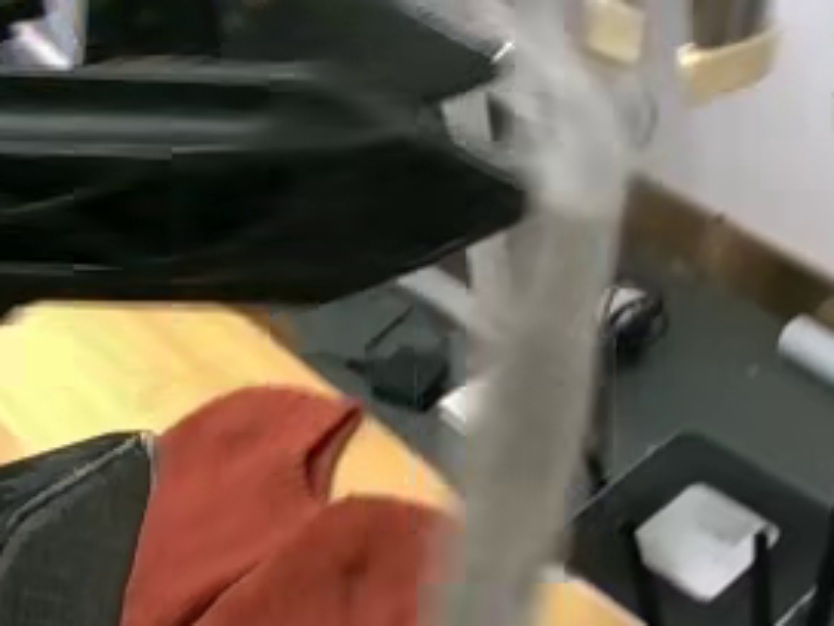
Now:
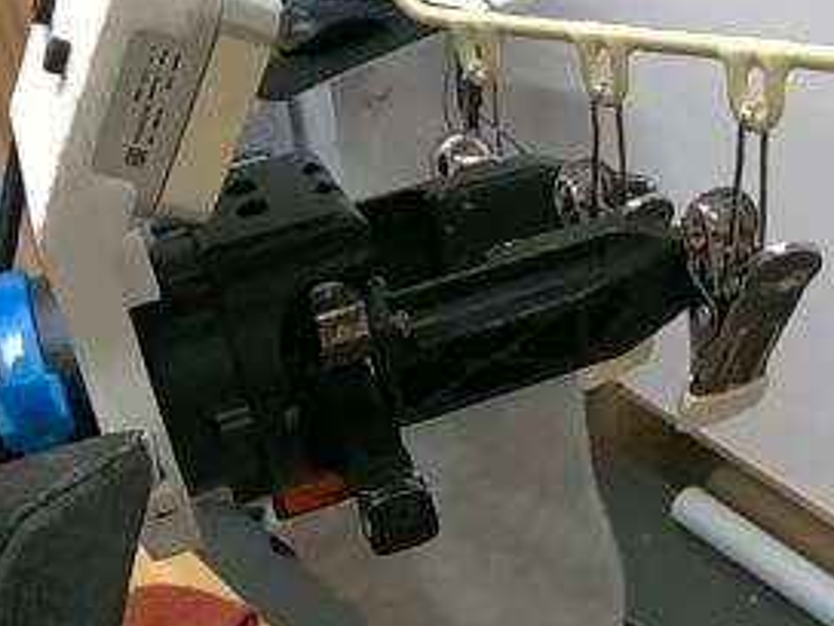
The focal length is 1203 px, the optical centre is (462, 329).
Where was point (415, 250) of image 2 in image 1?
moved
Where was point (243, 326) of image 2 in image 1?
moved
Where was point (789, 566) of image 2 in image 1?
out of view
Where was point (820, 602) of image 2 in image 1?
out of view
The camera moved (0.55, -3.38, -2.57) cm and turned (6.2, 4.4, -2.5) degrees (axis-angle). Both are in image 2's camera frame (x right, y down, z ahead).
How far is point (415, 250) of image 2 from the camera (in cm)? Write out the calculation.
In image 1: it moved, so can't triangulate
Estimated depth ≈ 23.7 cm
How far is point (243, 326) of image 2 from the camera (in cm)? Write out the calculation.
In image 1: it moved, so can't triangulate
Estimated depth ≈ 19.5 cm
